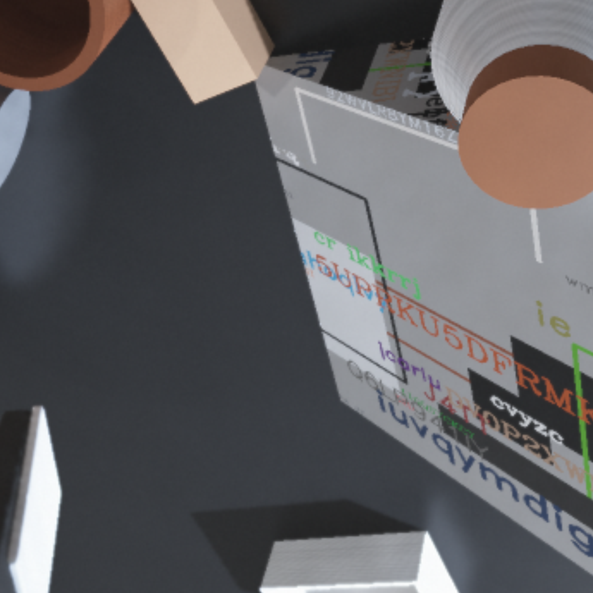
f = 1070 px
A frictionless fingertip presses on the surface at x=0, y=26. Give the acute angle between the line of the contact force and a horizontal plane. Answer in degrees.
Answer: approximately 0°
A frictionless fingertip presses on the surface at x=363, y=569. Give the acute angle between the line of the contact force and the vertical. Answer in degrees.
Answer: approximately 90°
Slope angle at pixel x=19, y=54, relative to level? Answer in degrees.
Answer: approximately 90°
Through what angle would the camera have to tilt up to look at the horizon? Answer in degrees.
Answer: approximately 48°
